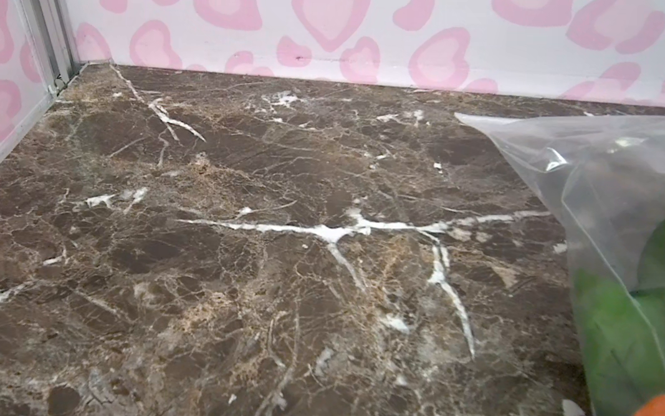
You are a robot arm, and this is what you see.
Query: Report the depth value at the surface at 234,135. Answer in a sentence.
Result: From the viewpoint of this photo, the surface at 234,135 is 13.5 inches away.
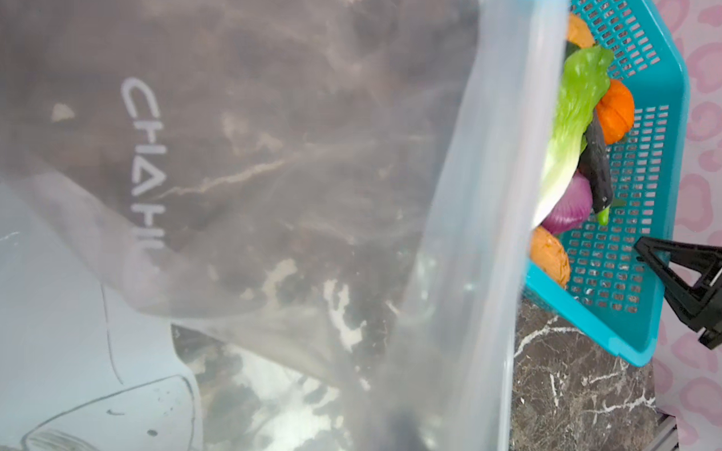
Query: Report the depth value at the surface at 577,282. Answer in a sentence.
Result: From the viewpoint of this photo, the surface at 577,282 is 16.3 inches away.
